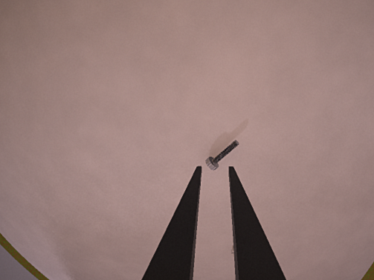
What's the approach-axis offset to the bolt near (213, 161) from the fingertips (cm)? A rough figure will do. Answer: 6
